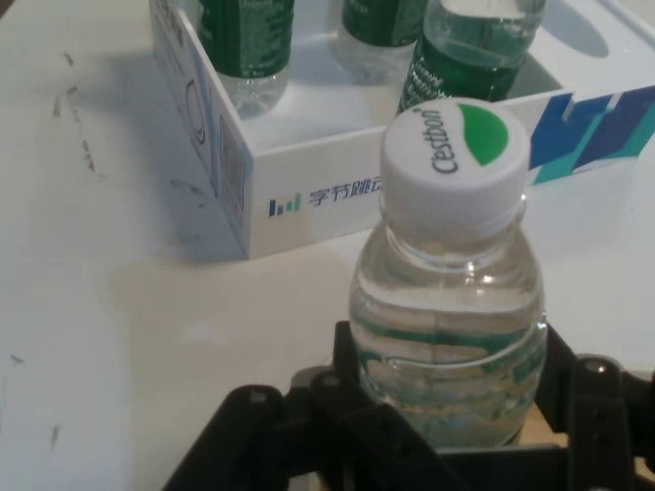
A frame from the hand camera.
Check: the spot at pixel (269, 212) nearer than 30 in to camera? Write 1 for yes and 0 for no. 1
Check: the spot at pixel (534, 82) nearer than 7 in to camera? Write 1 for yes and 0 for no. 0
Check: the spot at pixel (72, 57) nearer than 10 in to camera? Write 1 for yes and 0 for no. 0
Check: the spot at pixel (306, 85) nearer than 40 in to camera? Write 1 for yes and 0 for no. 1
